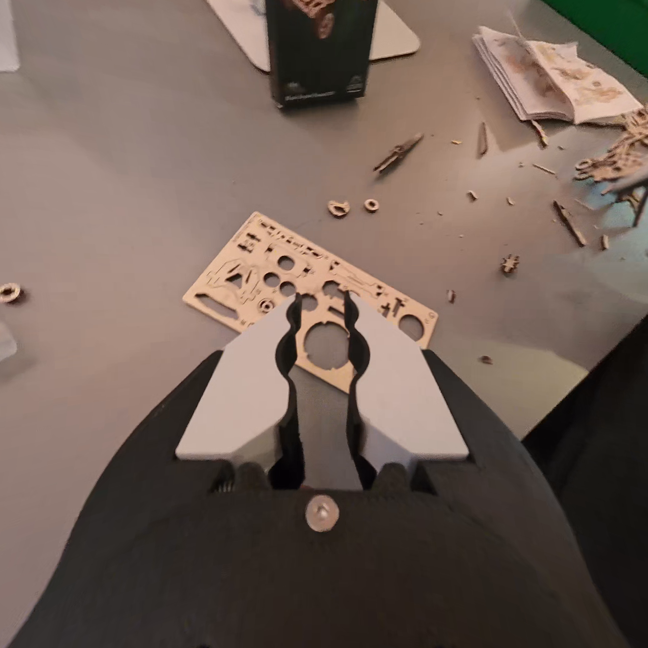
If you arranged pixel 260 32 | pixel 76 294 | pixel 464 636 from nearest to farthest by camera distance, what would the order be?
pixel 464 636
pixel 76 294
pixel 260 32

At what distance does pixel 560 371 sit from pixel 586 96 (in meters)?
0.399

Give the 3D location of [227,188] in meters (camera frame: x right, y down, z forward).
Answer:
(-0.078, -0.111, 0.222)

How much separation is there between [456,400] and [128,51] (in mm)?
392

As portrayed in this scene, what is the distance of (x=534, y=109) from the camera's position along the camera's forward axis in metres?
0.325

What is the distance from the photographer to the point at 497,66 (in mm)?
350

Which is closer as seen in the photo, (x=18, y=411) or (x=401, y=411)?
(x=401, y=411)

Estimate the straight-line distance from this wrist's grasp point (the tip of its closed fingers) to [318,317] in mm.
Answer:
45

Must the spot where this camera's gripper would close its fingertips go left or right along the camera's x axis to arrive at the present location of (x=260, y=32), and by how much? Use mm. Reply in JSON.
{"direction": "left", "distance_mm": 68}

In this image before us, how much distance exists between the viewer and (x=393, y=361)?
0.089 m

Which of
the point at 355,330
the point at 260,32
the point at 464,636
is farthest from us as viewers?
the point at 260,32

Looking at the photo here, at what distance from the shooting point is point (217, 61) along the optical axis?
10.62 inches

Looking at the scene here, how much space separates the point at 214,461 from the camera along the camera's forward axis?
2.41 inches

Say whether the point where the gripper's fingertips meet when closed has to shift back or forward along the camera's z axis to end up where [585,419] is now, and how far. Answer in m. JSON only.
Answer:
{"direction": "forward", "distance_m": 0.070}

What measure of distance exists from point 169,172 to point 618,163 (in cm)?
44.2

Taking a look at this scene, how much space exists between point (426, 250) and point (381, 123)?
155 millimetres

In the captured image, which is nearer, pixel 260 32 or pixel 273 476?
pixel 273 476

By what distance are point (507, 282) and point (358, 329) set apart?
20.8 centimetres

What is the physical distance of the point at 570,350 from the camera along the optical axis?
0.229 m

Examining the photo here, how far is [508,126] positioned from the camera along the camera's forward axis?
32.4 cm

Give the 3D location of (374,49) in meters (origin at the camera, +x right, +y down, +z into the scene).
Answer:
(0.059, -0.324, 0.320)

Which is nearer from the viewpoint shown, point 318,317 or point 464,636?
point 464,636

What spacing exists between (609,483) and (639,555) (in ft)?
0.138

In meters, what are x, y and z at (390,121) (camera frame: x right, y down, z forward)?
(0.071, -0.215, 0.288)

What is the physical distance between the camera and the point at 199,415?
71 millimetres

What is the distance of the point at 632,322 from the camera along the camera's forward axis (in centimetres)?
25.3

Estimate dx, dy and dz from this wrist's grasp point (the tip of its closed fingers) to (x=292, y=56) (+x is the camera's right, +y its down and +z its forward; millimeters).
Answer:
(-26, -209, 76)
